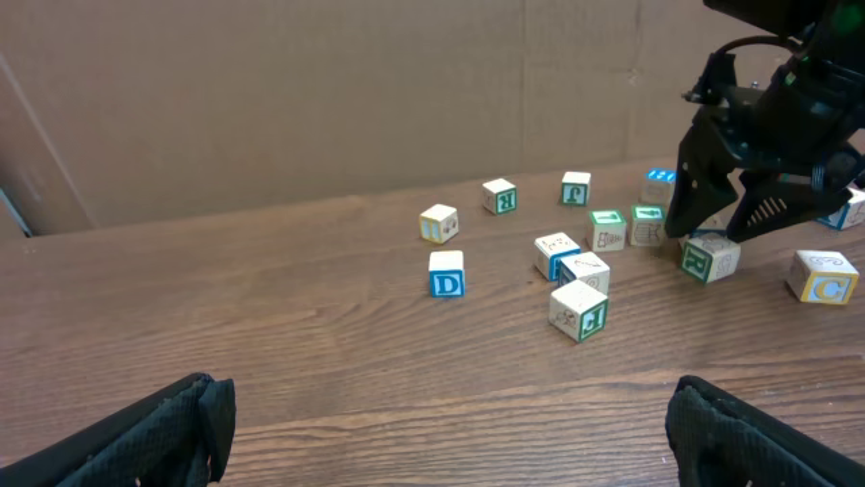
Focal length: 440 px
1. Determine if the end effector, advanced 10 cm along its pointing direction, would still be short of the letter cube @ x=825, y=276. Return a boolean.
true
2. Determine the axial distance between the fingertips and the blue-faced cube @ x=554, y=245. Give it in centimetres.
approximately 28.4 cm
3. Tell me the gap between the fingertips and the animal-picture cube @ x=446, y=261. Give it in centimetres.
approximately 29.2 cm
4. How far left/right must the TCP travel to sit in line with the blue-faced cube @ x=554, y=245 in centimetres?
right by 10.9 cm
5. How should I move, left or right, to get my gripper in line with the letter cube @ x=825, y=276?
right
